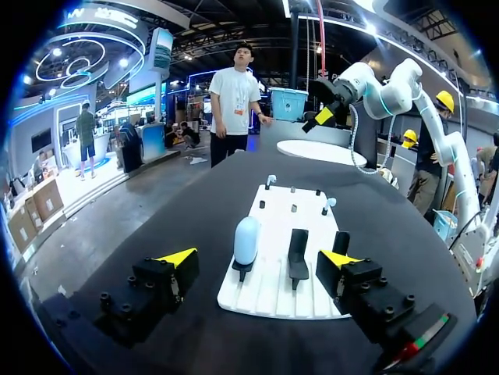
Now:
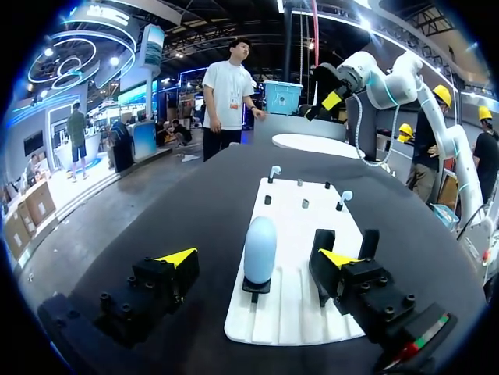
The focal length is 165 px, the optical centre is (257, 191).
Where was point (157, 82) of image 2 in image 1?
[166, 84]
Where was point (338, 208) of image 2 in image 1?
[323, 213]
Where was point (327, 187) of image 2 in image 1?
[317, 194]
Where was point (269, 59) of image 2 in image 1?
[277, 63]
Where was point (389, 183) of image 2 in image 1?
[384, 189]
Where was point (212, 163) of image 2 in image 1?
[216, 171]
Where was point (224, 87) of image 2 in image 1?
[230, 94]
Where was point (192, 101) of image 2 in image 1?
[201, 104]
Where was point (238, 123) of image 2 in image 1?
[243, 129]
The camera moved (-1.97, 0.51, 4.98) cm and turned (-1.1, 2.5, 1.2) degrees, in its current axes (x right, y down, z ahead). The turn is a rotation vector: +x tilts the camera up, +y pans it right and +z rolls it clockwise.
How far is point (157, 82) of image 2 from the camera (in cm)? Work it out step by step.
Match in image 1: (166, 84)
Lens distortion: too large to triangulate
Estimated depth ≈ 430.9 cm
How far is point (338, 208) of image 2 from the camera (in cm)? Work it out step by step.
Match in image 1: (323, 213)
Lens distortion: too large to triangulate
Estimated depth ≈ 24.4 cm
